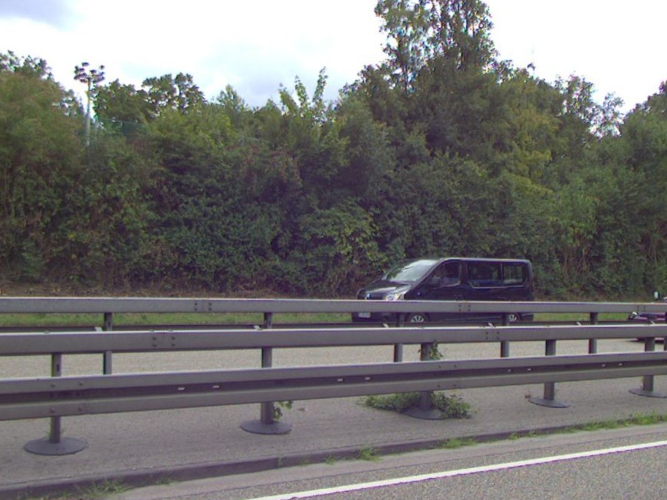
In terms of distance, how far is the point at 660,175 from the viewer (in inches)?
1546

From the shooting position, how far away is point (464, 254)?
3156 centimetres

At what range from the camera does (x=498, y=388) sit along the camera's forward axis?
9.68 meters

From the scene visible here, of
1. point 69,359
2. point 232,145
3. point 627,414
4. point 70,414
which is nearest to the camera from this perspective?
point 70,414

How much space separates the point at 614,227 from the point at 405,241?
478 inches

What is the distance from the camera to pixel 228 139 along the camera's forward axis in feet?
88.9

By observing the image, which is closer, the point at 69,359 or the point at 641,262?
the point at 69,359

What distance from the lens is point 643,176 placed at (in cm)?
3807

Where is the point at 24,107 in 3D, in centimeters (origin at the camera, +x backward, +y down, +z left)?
(-2217, -406, 920)

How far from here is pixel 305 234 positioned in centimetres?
2733

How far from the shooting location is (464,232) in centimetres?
3262

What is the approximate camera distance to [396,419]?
7.71 meters

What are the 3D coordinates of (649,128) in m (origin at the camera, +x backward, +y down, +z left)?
(-37.71, -5.73, -15.61)

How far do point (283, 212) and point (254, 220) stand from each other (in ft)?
5.73

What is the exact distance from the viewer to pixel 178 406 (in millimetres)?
7459

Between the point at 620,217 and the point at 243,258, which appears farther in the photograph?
the point at 620,217

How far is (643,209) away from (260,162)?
21.8 meters

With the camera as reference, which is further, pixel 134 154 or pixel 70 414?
pixel 134 154

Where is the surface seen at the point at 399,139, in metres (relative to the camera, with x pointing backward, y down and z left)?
(-31.51, -4.41, -2.75)

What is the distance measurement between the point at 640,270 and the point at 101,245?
29.0 meters

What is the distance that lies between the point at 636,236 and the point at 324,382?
126 feet

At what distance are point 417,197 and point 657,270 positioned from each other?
48.9 ft

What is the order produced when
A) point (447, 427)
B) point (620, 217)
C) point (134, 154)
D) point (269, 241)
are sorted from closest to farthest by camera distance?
point (447, 427) → point (134, 154) → point (269, 241) → point (620, 217)
